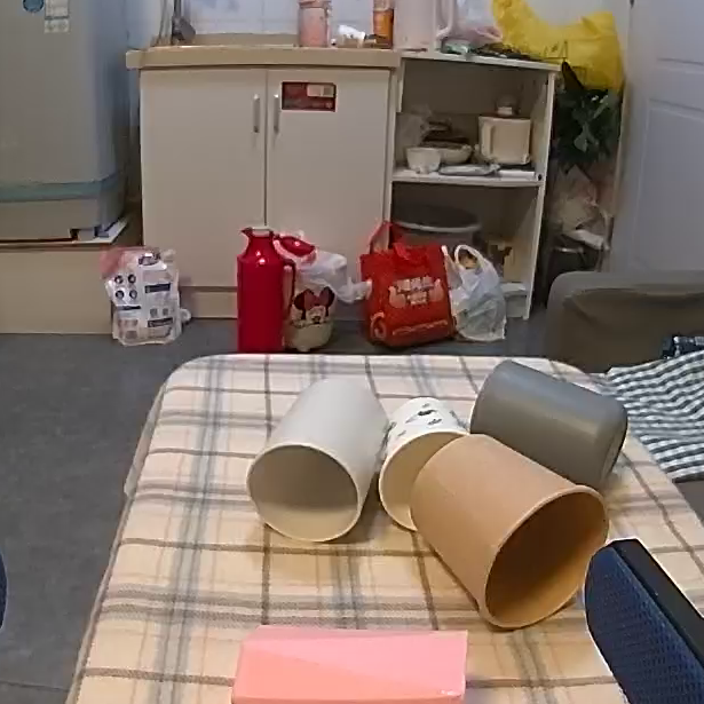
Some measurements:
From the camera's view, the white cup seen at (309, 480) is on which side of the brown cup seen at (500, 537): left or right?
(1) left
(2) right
1
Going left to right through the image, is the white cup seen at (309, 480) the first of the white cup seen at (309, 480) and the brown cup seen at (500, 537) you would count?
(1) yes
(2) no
1
